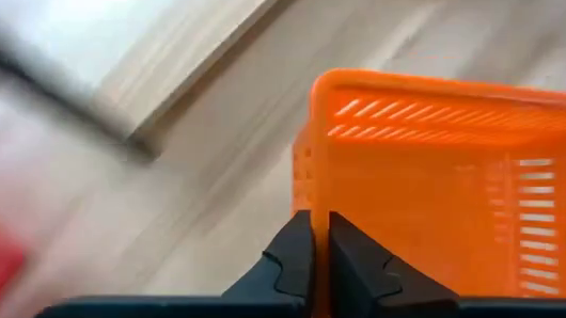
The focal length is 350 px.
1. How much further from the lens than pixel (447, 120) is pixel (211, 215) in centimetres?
9.6 cm
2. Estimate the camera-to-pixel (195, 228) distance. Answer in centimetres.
22.7 cm
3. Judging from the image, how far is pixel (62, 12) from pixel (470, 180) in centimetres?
29.0 cm
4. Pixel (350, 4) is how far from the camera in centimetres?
26.7 cm
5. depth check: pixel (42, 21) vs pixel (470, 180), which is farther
pixel (42, 21)
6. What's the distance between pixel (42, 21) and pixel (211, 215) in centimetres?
18.5 cm
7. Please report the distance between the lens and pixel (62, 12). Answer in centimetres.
25.3 cm
